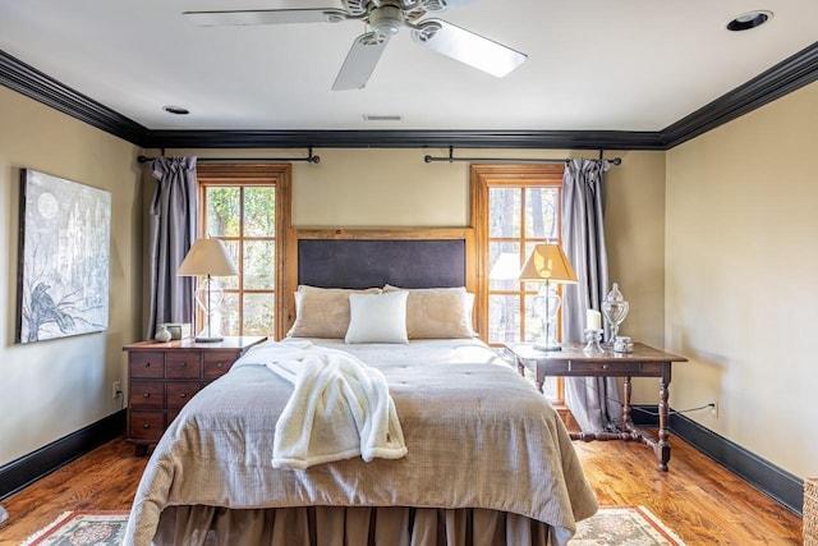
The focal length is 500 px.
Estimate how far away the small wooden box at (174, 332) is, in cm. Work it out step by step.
Opposite edges: (158, 327), (191, 327)
True size ≈ 24.9 cm
Apparent size = 191 - 158 = 33 px
Depth = focal length · true size / apparent size = 500 · 24.9 / 33 = 377.3 cm
